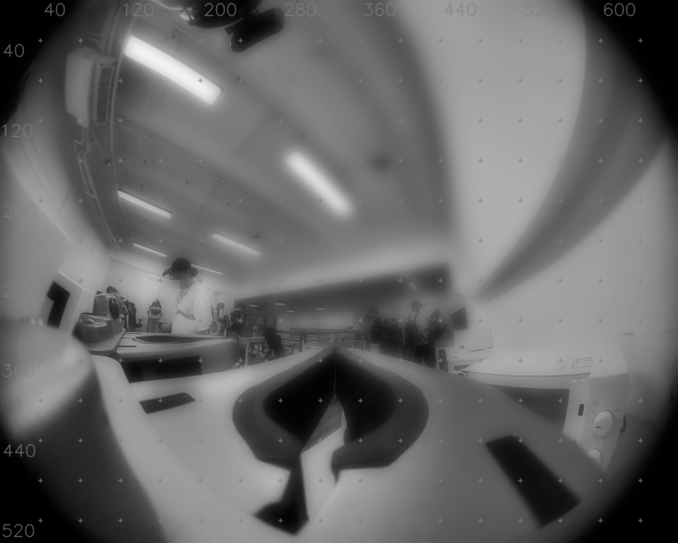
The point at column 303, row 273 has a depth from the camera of 13.7 ft.
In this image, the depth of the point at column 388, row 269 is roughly 9.5 ft.
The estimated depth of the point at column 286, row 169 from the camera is 7.2 ft.
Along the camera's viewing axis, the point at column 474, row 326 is 6.1 ft out.
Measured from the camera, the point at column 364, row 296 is 16.6 ft away.
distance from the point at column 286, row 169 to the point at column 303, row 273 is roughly 8.5 ft
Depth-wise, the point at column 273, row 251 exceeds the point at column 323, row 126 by 11.9 ft.
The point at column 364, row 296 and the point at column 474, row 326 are 11.1 ft apart.
